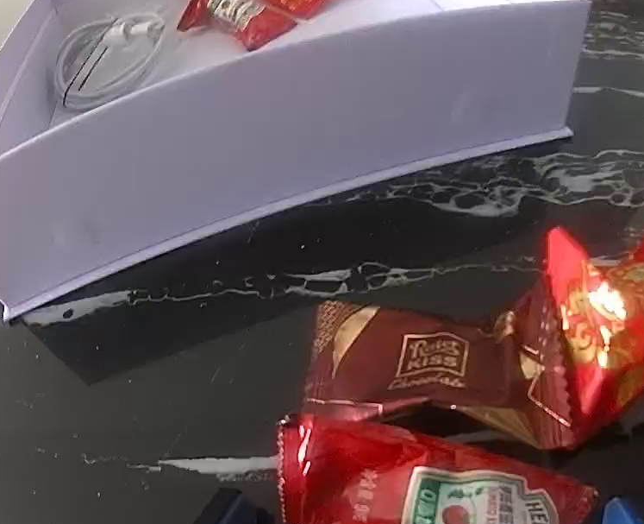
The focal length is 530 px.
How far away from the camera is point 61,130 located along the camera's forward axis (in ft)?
0.437

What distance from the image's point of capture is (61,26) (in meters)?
0.287

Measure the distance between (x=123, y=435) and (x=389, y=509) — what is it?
0.080 meters

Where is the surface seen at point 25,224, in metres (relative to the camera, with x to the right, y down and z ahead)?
(-0.095, -0.015, 0.150)

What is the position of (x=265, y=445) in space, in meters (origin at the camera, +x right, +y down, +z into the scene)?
(-0.015, 0.045, 0.128)

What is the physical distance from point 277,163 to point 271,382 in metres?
0.067

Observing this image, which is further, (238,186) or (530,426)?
(238,186)

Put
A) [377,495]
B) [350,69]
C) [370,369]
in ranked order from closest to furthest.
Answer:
1. [377,495]
2. [370,369]
3. [350,69]

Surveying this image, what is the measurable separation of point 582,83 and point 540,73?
0.065 metres

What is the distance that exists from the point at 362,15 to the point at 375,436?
0.756 feet

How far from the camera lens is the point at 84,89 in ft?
0.815

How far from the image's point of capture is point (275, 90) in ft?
0.477

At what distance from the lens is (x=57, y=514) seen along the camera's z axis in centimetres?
12.5

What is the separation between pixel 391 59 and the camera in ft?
0.478

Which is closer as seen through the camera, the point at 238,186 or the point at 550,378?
the point at 550,378

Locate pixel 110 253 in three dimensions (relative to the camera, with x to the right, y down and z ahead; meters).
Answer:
(-0.072, -0.005, 0.170)

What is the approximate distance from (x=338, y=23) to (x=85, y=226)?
169mm

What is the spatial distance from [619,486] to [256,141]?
138 mm

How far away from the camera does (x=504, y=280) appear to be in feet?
0.482

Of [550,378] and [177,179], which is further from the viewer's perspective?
[177,179]

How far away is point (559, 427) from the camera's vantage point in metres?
0.102

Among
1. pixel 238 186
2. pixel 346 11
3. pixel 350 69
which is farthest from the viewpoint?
pixel 346 11

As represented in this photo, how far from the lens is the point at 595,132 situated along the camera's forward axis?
0.184 m
